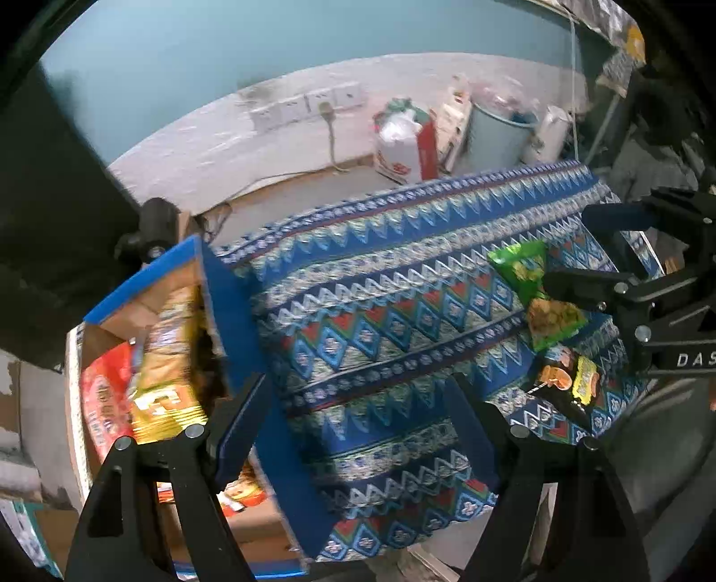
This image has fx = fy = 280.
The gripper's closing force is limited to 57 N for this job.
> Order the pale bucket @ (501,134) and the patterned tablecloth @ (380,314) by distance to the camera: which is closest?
The patterned tablecloth
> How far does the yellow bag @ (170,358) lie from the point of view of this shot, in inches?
Approximately 5.7 in
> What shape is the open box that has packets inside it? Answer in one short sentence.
The open box is rectangular.
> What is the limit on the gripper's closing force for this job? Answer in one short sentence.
The closing force is limited to 57 N.
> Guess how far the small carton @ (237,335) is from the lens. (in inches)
Approximately 8.9 in
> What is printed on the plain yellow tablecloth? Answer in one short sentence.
The tablecloth is not plain yellow; it is mostly blue with bands of geometric patterns.
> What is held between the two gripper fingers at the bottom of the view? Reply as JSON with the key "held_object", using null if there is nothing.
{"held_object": null}
